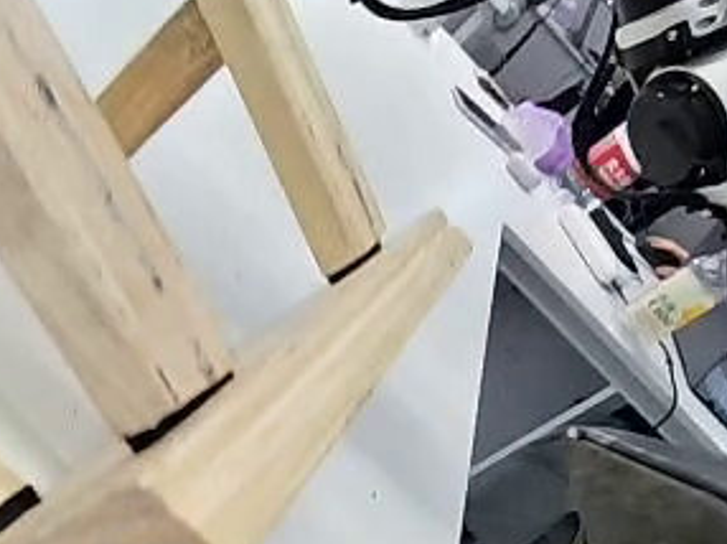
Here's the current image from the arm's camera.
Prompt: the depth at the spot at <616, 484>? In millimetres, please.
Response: 87

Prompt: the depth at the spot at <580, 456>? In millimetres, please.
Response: 97

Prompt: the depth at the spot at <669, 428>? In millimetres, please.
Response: 977

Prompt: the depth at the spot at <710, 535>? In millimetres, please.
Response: 69

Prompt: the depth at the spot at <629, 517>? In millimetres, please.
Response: 85

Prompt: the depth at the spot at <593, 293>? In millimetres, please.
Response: 1003

